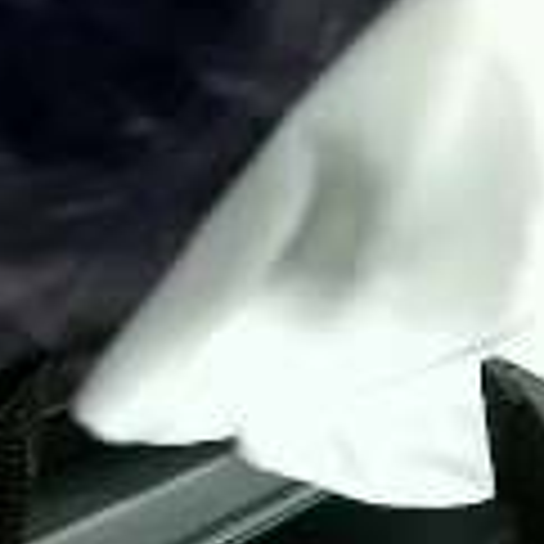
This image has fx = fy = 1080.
### Please determine whether pixel 222,469 is closer to the camera than pixel 2,38.
No

### Please determine whether pixel 245,33 is closer to the camera than pixel 186,505.
Yes

### What's the depth of pixel 42,78 in this frame? Answer in centimetres. Write numbers in words.
Sixteen centimetres

### Work out how far pixel 168,60 is from the camera's viewpoint. Answer in centimetres. Write numbers in words.
Seventeen centimetres

### What's the camera's distance to pixel 74,33? Answer in centimetres. Write numbers in words.
Fifteen centimetres

### Please give distance of pixel 2,38 from pixel 168,60. Answer in centimetres. Write numbers in words.
Three centimetres

### how far is it pixel 186,505 to pixel 74,33
Answer in centimetres. Write numbers in words.
Twelve centimetres

